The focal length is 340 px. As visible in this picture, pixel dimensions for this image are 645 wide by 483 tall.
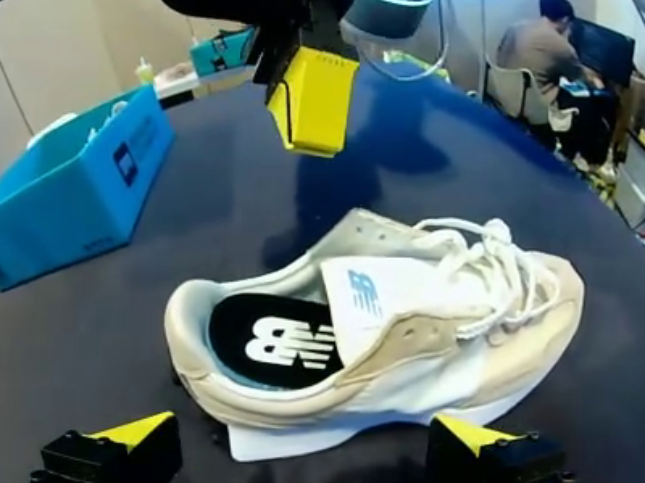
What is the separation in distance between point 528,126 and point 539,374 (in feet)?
6.568

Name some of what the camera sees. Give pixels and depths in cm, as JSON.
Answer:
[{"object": "shoe", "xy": [387, 326], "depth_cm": 12.9}]

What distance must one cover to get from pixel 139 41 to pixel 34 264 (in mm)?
2350

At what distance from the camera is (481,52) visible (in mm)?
1707

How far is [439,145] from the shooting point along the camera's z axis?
0.480 metres

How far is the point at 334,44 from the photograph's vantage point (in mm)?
126

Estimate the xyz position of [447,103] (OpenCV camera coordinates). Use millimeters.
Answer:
(251, -284, 619)

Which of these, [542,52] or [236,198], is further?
[542,52]

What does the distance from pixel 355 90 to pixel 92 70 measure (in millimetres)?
2330

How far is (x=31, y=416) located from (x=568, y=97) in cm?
235.7

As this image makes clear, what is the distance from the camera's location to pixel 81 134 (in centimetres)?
58.2

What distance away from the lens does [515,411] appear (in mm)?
191

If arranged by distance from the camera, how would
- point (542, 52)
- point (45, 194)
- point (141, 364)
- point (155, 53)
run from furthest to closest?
point (155, 53) → point (542, 52) → point (45, 194) → point (141, 364)

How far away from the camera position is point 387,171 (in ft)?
1.426

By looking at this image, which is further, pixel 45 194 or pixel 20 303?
pixel 20 303

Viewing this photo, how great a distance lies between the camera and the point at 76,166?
0.311m

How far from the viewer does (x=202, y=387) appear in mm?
146

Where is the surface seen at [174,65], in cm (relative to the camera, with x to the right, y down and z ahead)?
(-102.8, -132.2, 207.6)
